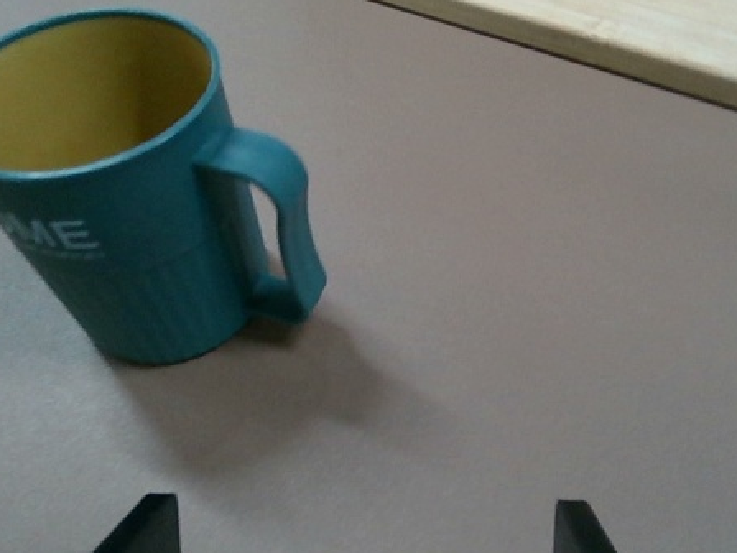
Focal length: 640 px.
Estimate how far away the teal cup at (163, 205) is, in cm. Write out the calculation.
True size ≈ 12.1 cm
Endpoints: (19, 29), (253, 314)
Size in pixels = √((253 - 19)² + (314 - 29)²) = 369 px
Depth = focal length × true size / size in pixels = 640 × 12.1 / 369 = 21.0 cm
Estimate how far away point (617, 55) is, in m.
0.336
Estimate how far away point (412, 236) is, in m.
0.274
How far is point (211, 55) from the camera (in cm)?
19.3
